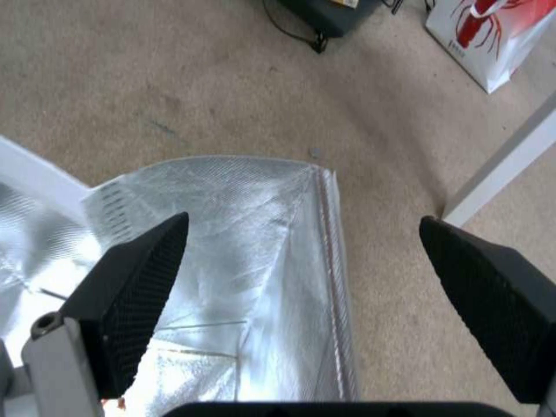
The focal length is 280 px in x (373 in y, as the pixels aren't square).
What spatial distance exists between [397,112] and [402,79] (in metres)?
0.135

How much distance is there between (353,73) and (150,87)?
0.495 meters

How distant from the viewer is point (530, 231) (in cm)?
62.3

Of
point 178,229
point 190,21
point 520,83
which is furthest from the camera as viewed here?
point 520,83

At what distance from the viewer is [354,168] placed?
1.896 ft

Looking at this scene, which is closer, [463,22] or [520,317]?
[520,317]

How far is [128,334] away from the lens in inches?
2.94

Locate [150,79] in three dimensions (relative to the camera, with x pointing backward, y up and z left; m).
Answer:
(-0.534, 0.191, 0.245)

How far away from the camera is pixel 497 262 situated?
0.083m

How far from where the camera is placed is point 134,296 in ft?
0.253

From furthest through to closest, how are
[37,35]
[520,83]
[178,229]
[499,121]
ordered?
1. [520,83]
2. [499,121]
3. [37,35]
4. [178,229]

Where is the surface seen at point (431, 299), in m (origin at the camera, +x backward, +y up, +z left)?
(-0.471, -0.110, -0.256)

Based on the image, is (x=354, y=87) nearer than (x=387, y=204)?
No

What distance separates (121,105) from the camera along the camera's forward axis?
19.18 inches

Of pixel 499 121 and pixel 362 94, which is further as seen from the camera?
pixel 499 121

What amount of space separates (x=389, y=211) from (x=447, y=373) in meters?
0.225

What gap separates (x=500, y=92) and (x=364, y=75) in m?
0.554

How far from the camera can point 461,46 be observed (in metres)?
0.914

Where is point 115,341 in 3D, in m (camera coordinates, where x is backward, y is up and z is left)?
(-0.069, -0.024, 0.040)

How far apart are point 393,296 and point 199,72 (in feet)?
1.608

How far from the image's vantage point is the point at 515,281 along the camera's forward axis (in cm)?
7.7

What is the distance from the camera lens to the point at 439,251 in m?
0.107

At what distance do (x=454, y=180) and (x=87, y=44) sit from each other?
80.6cm
